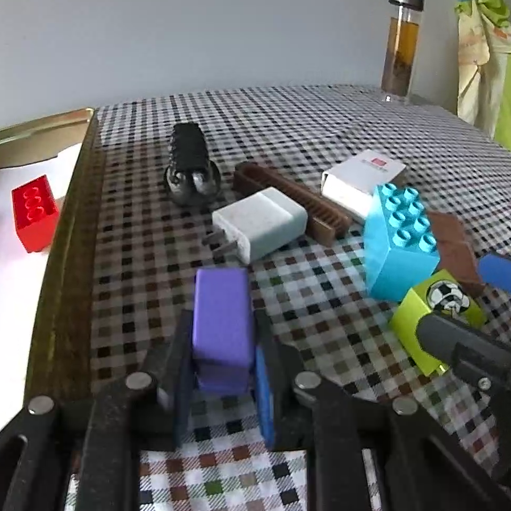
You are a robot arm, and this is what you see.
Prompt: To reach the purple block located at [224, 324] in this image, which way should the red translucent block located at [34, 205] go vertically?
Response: down

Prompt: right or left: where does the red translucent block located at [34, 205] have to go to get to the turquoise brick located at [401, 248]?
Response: right

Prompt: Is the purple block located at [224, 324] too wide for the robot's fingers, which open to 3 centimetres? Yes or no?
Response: no

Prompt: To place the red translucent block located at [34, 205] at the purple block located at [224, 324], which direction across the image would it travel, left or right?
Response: right

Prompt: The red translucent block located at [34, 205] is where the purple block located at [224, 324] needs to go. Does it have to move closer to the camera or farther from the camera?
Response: farther

